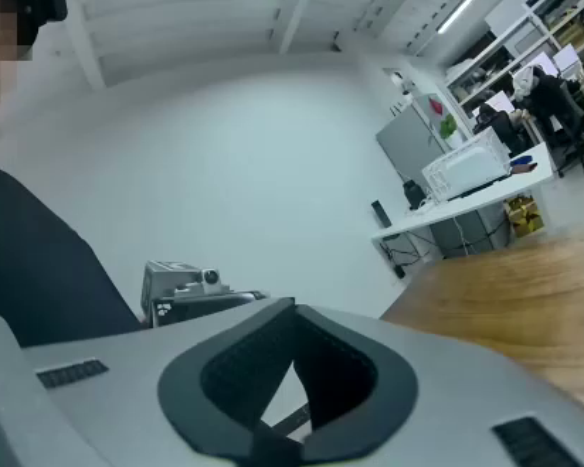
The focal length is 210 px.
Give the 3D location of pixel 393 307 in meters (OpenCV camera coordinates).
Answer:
(0.327, 0.251, 0.661)

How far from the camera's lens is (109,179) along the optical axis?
107.4 cm

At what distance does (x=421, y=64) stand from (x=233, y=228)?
14.078ft

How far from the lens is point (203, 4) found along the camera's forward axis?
0.989 metres

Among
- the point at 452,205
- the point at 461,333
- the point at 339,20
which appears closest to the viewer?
the point at 461,333

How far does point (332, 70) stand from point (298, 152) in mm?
1248

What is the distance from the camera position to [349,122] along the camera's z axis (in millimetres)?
1753

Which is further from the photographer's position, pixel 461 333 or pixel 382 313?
pixel 382 313

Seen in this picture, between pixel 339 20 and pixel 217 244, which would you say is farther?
pixel 339 20

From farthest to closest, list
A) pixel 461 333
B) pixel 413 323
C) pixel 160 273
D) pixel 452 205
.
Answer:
pixel 452 205 > pixel 413 323 > pixel 461 333 > pixel 160 273

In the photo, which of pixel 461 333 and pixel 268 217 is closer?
pixel 461 333

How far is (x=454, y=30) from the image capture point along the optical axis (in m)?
2.218

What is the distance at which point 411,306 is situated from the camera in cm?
60.4

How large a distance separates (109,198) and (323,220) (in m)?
1.386

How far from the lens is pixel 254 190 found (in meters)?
1.361

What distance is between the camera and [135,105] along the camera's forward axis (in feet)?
3.886

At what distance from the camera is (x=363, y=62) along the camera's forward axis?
188.5cm

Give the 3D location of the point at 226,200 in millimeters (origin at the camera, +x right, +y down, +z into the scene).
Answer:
(-412, -200, 1292)

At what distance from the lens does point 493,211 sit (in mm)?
1377

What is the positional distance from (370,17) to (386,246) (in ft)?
9.215

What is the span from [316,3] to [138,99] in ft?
6.264

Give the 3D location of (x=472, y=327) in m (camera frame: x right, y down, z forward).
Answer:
(0.387, 0.222, 0.377)

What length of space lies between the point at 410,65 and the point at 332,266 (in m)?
2.874
